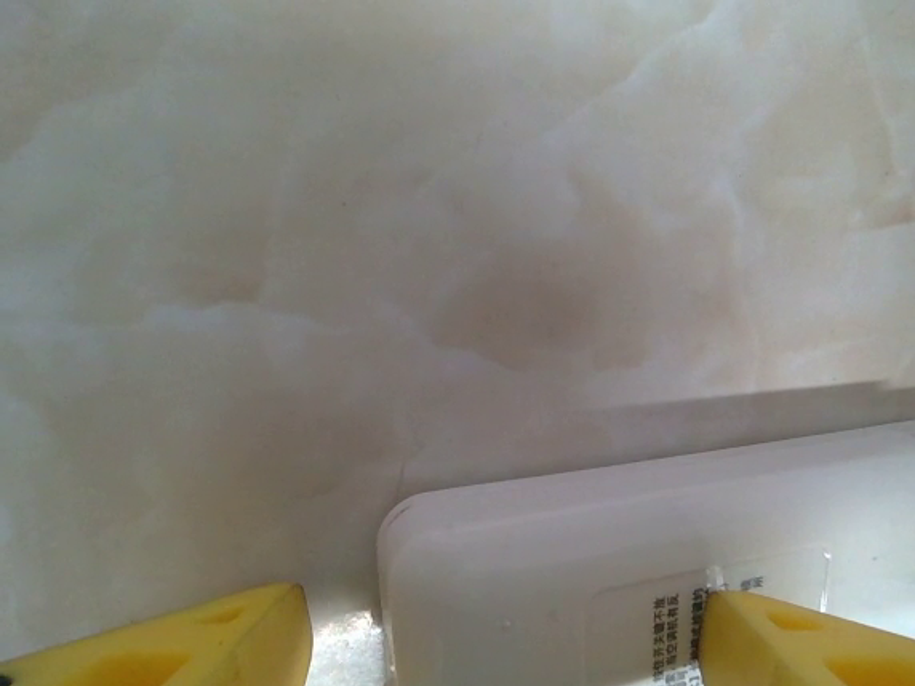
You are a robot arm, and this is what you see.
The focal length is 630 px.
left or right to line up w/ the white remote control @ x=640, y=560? Right.
